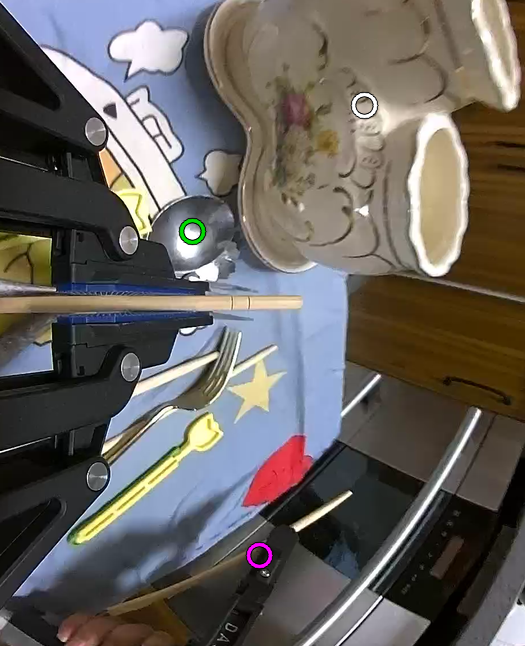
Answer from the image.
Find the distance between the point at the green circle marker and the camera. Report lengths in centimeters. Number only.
18.2

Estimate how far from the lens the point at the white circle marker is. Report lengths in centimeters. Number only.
12.0

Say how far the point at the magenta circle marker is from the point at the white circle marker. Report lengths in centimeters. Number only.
25.5

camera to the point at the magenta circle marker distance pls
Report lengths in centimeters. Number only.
19.2

